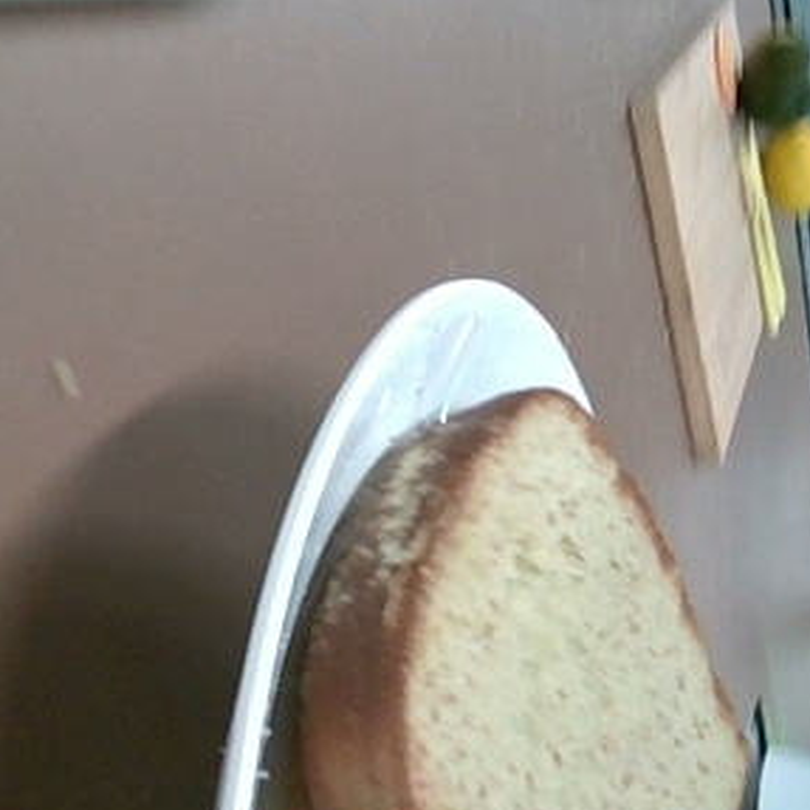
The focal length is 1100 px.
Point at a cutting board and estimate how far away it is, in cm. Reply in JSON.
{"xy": [681, 119], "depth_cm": 69.8}
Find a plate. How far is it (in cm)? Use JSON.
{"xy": [464, 345], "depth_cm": 22.3}
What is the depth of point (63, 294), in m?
0.23
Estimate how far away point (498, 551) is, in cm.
18.6
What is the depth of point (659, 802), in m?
0.22
